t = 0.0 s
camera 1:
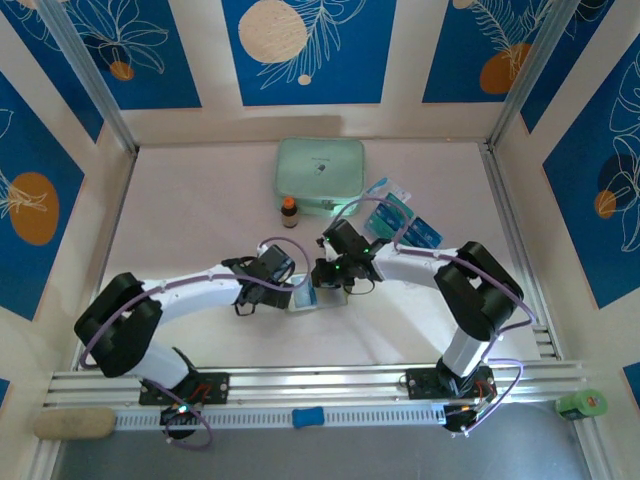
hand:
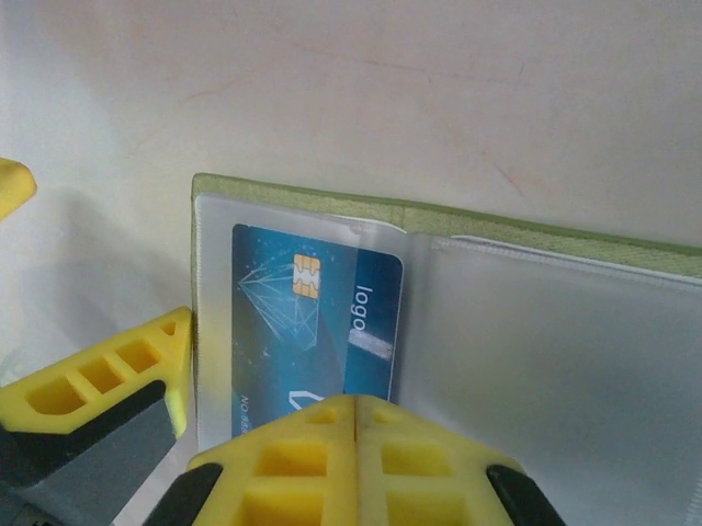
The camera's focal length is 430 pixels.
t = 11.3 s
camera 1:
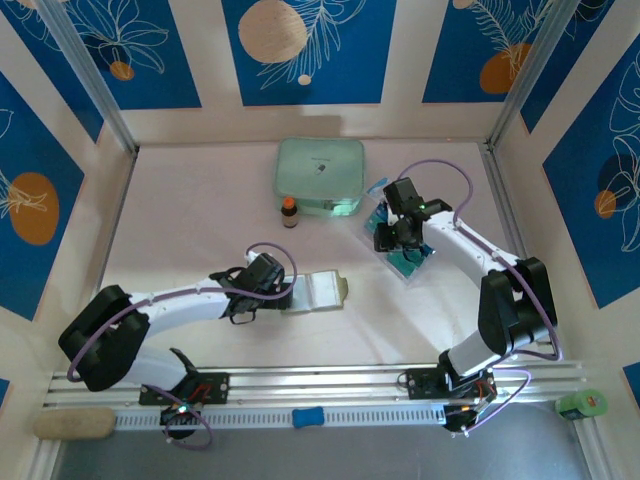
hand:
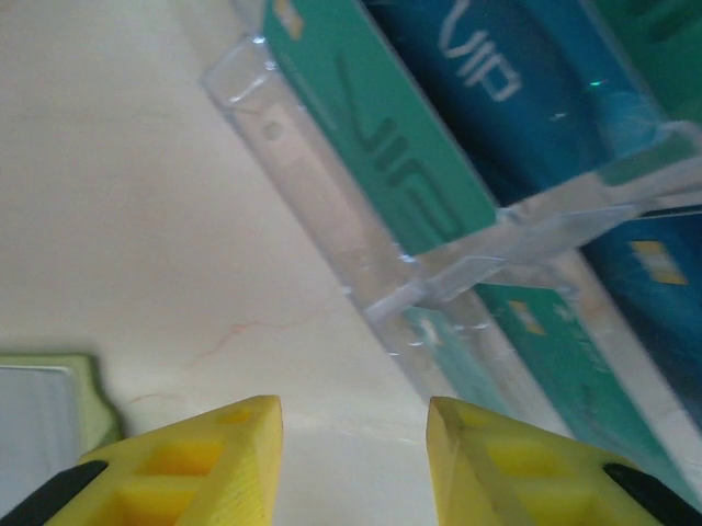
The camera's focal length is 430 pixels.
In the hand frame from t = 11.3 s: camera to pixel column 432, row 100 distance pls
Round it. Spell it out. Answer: Ten centimetres.
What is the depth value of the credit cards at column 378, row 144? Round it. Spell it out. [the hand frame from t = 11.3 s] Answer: Twelve centimetres.
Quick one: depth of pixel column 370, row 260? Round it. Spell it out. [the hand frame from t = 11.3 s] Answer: Seventeen centimetres.
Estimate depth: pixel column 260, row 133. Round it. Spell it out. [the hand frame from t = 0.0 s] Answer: Thirteen centimetres.
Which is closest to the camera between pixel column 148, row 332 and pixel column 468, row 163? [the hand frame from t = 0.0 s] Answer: Pixel column 468, row 163.
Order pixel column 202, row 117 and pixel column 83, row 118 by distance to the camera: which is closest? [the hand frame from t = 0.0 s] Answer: Pixel column 202, row 117.
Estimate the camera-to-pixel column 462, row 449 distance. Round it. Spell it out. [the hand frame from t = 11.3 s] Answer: Seven centimetres.
